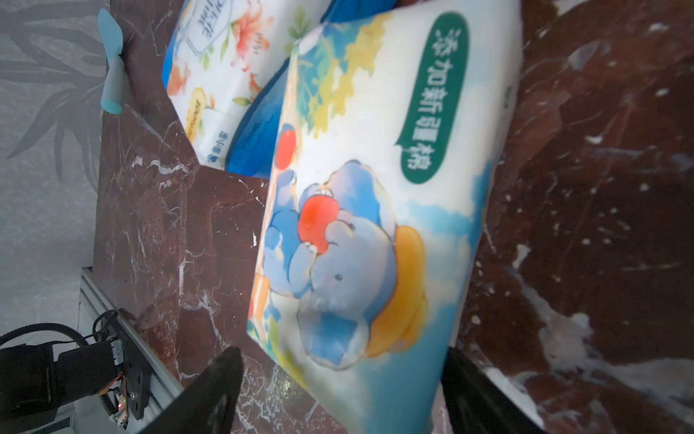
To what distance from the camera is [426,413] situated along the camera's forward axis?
7.7 cm

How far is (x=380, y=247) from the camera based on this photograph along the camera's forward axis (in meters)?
0.080

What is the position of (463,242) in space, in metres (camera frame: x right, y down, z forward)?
(0.037, 0.006, 0.071)

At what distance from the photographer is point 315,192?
0.315 ft

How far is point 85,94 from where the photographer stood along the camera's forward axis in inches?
20.57

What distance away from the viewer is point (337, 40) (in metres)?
0.091

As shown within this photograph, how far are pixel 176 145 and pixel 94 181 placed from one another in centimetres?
44.0

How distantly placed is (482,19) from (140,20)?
531 mm

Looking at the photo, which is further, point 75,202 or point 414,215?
point 75,202

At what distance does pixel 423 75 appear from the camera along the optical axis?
73 millimetres

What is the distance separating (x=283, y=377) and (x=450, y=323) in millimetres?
160

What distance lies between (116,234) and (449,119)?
556 mm

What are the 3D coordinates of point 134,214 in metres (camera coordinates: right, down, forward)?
(-0.316, -0.005, 0.377)

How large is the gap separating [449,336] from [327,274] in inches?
1.73

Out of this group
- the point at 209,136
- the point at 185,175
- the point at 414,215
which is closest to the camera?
the point at 414,215

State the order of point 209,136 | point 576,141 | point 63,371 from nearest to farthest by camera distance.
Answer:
point 576,141
point 209,136
point 63,371

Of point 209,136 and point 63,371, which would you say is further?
point 63,371

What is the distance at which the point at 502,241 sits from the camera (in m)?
0.111

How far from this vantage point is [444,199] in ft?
0.235

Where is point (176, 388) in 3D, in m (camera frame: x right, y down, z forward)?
(-0.190, 0.186, 0.285)

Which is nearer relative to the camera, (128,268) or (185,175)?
(185,175)

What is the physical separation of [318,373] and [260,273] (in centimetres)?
4.8

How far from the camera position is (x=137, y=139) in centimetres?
37.6
